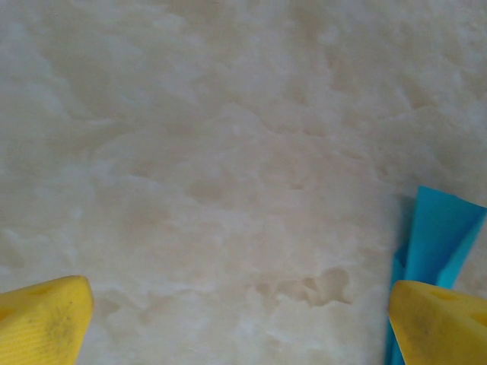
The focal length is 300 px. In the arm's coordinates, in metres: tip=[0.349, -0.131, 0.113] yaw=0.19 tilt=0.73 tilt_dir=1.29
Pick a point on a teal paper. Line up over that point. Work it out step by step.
Teal paper: pixel (447, 223)
Going straight down, the gripper lands at: (179, 266)
Error right in the picture ≈ 0.218 m
Error up in the picture ≈ 0.030 m
Picture right, in the arm's axes = (cos(yaw), sin(yaw)) = (cos(0.19), sin(0.19)) = (0.982, 0.189)
Picture up, in the arm's axes = (-sin(yaw), cos(yaw)) = (-0.189, 0.982)
Move = error right × picture right + error up × picture up = 0.218 × (0.982, 0.189) + 0.030 × (-0.189, 0.982) = (0.208, 0.071) m
New position = tip + move = (0.349, -0.131) + (0.208, 0.071) = (0.557, -0.060) m
Length of the move = √(0.208² + 0.071²) = 0.220 m
Lined up before the move (within 0.02 m)? 0.220 ≥ 0.02, so no
